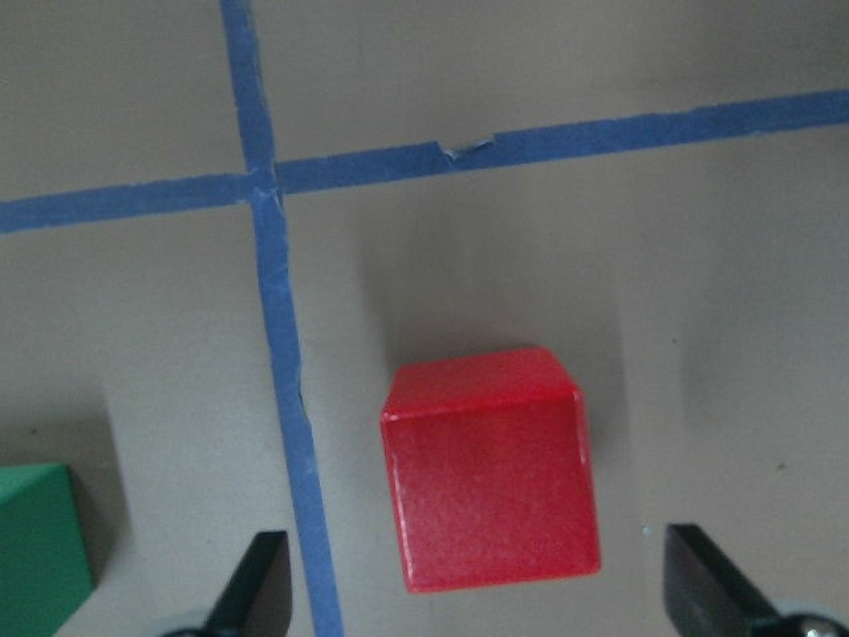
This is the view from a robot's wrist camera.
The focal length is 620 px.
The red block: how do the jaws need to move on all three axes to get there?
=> Right 3 millimeters, up 29 millimeters and back 8 millimeters.
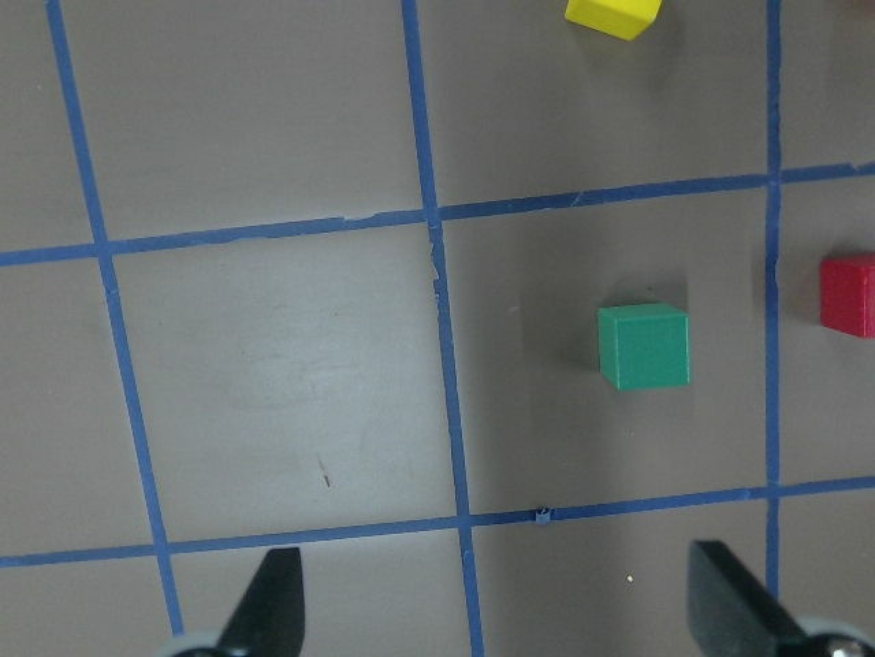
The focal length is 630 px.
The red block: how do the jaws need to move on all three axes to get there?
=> Right 262 millimeters, up 63 millimeters and forward 283 millimeters.
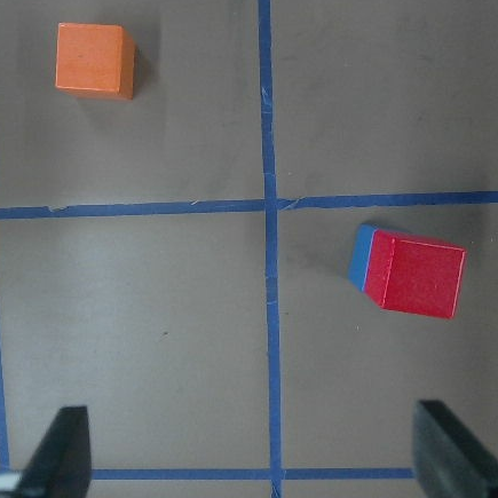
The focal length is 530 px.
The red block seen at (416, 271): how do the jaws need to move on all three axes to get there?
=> Right 125 millimeters, up 4 millimeters and forward 194 millimeters.
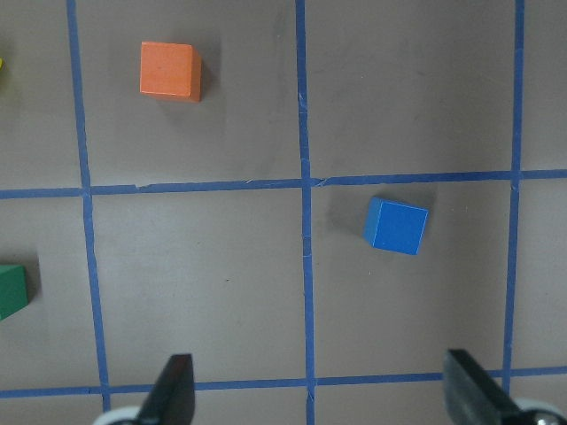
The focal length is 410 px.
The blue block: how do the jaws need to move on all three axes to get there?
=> Right 98 millimeters, up 13 millimeters and forward 263 millimeters.
